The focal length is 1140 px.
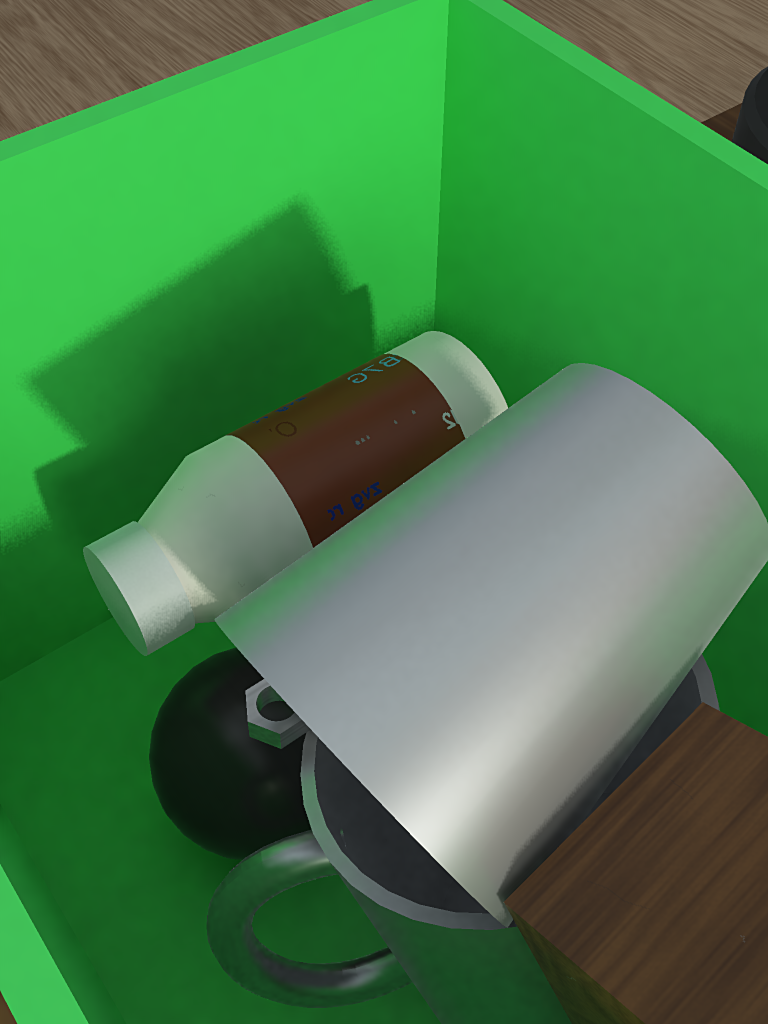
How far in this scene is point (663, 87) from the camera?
2.046 metres

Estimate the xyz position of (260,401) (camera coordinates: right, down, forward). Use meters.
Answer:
(-0.037, -0.033, 0.342)

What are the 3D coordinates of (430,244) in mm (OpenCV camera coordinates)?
(14, -81, 344)

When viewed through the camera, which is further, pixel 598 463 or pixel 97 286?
pixel 97 286

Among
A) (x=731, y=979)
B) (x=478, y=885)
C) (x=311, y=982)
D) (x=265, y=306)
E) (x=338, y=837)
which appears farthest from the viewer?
(x=265, y=306)

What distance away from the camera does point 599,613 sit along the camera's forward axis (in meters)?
0.180

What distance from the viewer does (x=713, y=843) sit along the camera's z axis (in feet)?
0.559

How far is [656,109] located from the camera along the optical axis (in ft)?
0.821

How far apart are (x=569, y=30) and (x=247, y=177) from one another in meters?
2.098

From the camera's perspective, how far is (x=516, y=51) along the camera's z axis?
27.4 centimetres

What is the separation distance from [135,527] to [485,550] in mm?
116

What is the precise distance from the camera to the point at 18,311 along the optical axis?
10.47 inches

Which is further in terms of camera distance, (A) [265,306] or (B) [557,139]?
(A) [265,306]

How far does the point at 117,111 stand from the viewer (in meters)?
0.250

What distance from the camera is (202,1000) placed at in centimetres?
29.3

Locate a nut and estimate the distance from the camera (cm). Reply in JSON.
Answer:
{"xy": [267, 728], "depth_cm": 23.5}

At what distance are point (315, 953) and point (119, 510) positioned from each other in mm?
136

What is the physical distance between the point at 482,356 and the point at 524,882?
0.208 metres
